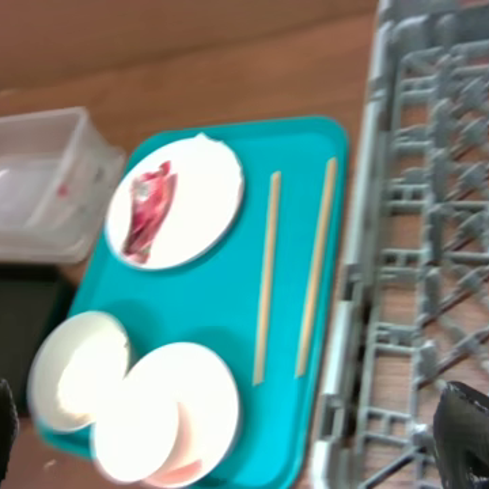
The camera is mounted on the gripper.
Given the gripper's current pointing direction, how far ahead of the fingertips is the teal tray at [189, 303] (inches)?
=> 13.5 inches
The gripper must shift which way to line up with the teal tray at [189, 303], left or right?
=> left
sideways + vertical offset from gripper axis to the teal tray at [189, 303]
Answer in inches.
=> left: 1.6 inches and down: 7.6 inches
